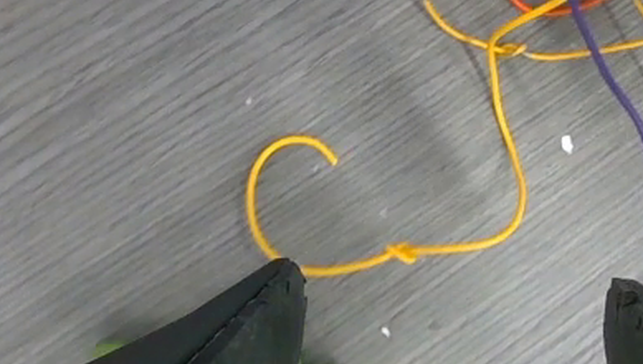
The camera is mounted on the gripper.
camera range to the point at x=174, y=275 (mm):
210
lens-to-point at x=37, y=214 distance (mm):
205
distance the point at x=547, y=121 to the point at x=364, y=4 (mm):
66
3D dist the point at x=381, y=245 to the point at x=37, y=214 (mm):
92
camera range to the point at x=313, y=191 (mm):
210
